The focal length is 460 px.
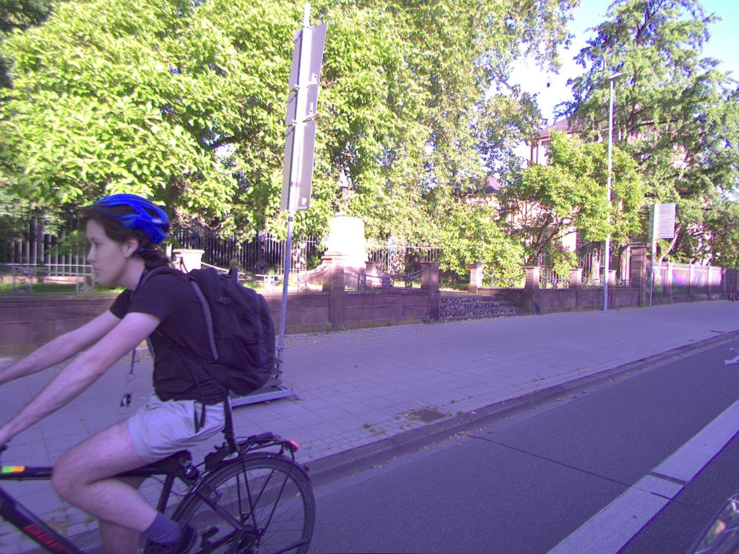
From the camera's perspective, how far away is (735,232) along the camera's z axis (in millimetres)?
32844

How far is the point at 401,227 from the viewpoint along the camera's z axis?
3117 centimetres

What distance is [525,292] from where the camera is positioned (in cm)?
1471

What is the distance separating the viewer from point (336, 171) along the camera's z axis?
968 cm

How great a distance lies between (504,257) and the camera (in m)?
17.8

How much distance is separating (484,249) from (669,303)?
1034cm

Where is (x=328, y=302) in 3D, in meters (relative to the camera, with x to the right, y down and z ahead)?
(-0.83, 0.49, 9.36)

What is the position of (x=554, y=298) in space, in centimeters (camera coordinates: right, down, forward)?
(619, 69, 1526)

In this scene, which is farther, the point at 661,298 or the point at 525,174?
the point at 661,298

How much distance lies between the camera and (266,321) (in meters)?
8.50

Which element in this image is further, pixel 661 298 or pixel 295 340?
pixel 661 298

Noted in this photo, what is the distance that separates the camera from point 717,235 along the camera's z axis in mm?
36327

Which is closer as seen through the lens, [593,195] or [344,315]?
[344,315]

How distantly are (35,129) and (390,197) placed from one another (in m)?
21.1

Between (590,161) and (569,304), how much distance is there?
5.49 metres

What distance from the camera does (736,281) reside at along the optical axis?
28.9 m

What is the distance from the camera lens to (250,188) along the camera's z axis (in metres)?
7.99

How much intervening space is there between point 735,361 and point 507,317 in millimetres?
5391

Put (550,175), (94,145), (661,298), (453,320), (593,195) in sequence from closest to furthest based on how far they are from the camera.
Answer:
(94,145) < (453,320) < (593,195) < (550,175) < (661,298)

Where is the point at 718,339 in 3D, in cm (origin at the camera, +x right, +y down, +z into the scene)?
(829, 143, 1082)

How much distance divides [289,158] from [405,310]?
6279 millimetres

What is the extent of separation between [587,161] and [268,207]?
12806mm

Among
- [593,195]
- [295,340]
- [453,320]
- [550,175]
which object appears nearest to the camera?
[295,340]
